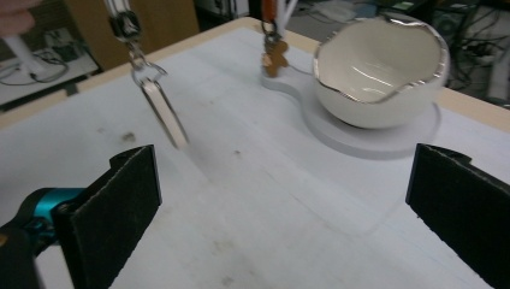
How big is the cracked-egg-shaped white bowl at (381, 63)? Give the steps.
True size ≈ 12.8 cm
Edges: (381, 16), (381, 128)
Size in the image = 128 − 16 = 112 px
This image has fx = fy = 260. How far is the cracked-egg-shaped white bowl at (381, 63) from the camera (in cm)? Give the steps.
Distance from the camera = focal length × true size / size in the image = 260 × 12.8 / 112 = 29.7 cm
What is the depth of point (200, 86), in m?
0.434
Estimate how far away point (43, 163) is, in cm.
33.7
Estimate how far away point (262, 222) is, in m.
0.253
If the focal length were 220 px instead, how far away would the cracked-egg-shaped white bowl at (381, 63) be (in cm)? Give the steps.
Distance from the camera = focal length × true size / size in the image = 220 × 12.8 / 112 = 25.1 cm
